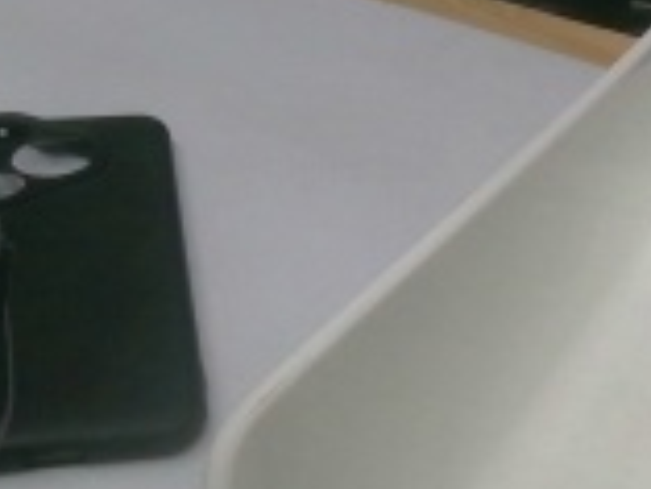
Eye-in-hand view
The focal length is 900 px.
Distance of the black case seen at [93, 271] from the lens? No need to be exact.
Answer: 26 cm.
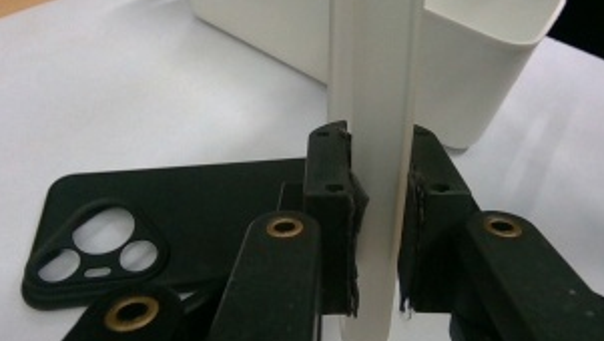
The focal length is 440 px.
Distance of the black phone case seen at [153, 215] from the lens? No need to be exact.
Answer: 24 cm.
